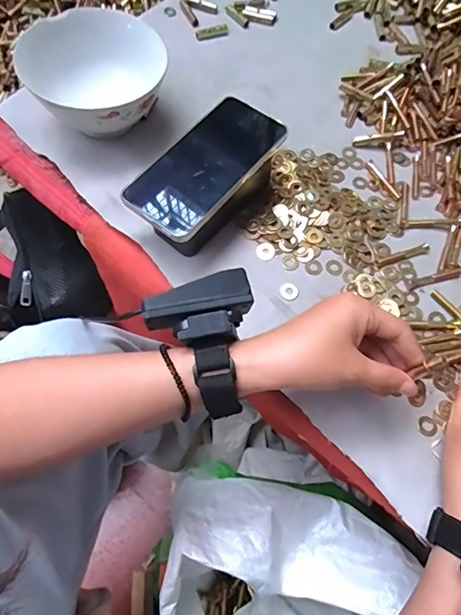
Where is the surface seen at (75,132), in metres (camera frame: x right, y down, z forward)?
(-0.167, -0.189, 0.469)

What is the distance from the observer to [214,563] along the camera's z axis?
0.409 m

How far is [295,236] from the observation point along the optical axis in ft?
1.432

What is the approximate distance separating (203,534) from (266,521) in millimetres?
65

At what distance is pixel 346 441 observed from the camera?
344mm

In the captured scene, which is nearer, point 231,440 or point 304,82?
point 304,82

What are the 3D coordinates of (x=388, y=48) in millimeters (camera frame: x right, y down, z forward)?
(208, -340, 572)

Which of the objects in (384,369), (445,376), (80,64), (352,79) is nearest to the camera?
(384,369)

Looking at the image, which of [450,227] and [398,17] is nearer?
[450,227]

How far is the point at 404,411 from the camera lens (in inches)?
14.30

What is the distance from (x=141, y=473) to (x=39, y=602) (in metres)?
0.473

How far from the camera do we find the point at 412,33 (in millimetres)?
583

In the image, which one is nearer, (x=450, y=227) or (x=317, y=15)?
(x=450, y=227)

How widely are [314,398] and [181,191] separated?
0.700 feet

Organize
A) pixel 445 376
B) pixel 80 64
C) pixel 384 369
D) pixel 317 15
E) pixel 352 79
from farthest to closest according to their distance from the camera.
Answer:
pixel 317 15
pixel 352 79
pixel 80 64
pixel 445 376
pixel 384 369

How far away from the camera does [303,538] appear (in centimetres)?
47.4

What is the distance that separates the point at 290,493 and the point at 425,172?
15.10 inches

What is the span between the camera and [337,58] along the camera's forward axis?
0.558 meters

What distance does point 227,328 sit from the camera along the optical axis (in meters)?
0.264

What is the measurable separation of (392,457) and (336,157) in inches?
12.63

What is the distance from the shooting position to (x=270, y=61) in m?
0.560

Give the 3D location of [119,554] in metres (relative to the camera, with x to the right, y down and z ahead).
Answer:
(-0.191, 0.425, 0.749)

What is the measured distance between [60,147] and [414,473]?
458 mm
